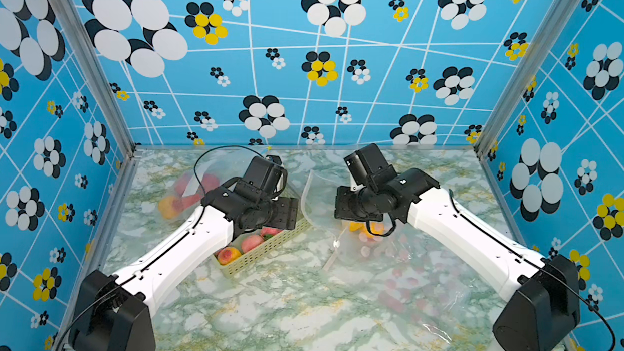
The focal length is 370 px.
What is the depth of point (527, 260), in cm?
47.0
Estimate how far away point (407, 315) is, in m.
0.881
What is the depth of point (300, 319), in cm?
88.0
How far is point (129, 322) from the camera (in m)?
0.418
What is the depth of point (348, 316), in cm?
88.0
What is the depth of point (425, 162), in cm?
119.1
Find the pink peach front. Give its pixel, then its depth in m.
(249, 242), 0.941 m
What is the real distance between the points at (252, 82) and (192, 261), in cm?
69.6
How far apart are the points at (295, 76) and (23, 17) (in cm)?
65.3
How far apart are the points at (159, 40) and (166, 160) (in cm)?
38.0
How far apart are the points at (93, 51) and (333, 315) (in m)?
0.921
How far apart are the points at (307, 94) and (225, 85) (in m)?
0.246
